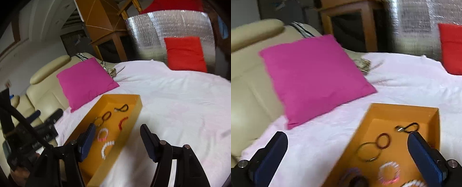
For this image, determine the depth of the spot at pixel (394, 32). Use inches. Around 40.8 inches.
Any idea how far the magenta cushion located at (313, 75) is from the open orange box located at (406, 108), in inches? Around 13.5 inches.
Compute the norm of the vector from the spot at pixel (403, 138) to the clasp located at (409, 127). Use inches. Around 1.7 inches.
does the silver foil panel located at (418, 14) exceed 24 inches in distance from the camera Yes.
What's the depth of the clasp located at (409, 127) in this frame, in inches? Around 15.1 inches.
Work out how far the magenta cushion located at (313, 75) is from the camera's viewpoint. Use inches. Around 21.0 inches.
